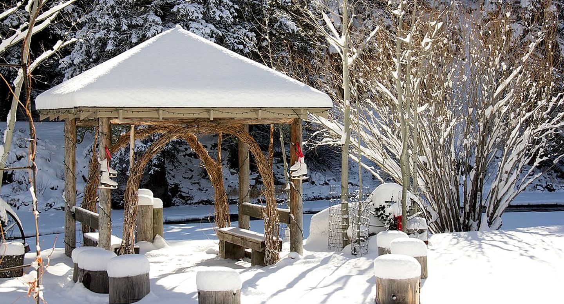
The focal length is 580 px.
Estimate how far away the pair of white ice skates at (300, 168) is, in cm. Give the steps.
Opposite edges: (299, 158), (299, 178)
True size ≈ 27.3 cm
Size in the image = 178 − 158 = 20 px
Distance from the camera = focal length × true size / size in the image = 580 × 27.3 / 20 = 791.7 cm
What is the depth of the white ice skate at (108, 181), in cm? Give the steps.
Opposite edges: (99, 183), (117, 183)
True size ≈ 20.7 cm
Size in the image = 117 − 99 = 18 px
Distance from the camera = focal length × true size / size in the image = 580 × 20.7 / 18 = 667.0 cm
